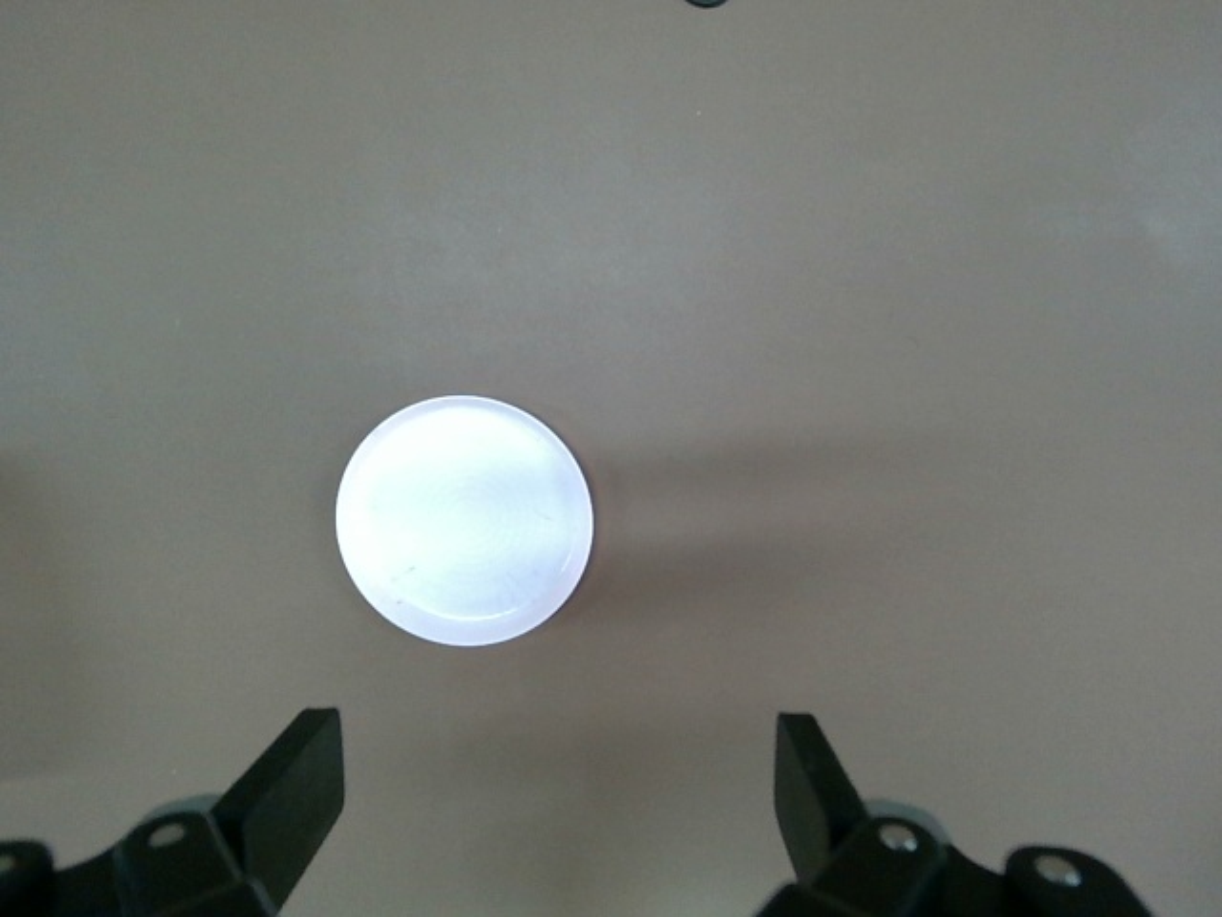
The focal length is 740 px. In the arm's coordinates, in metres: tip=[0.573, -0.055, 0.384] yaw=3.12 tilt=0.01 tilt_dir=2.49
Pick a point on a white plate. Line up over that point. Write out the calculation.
White plate: at (464, 511)
Spot straight below the gripper: (591, 478)
Gap right in the picture ~ -0.095 m
Gap up in the picture ~ -0.022 m
Picture right, in the arm's axes = (cos(yaw), sin(yaw)) = (cos(3.12), sin(3.12)) = (-1.000, 0.022)
Picture up, in the arm's axes = (-sin(yaw), cos(yaw)) = (-0.022, -1.000)
Move = gap right * picture right + gap up * picture up = -0.095 * (-1.000, 0.022) + (-0.022) * (-0.022, -1.000) = (0.095, 0.020) m
Target = tip + move = (0.573, -0.055) + (0.095, 0.020) = (0.668, -0.035) m
Distance to move = sqrt(0.095**2 + 0.020**2) = 0.097 m
Lined up before moving (within 0.02 m)? 0.097 >= 0.02, so no
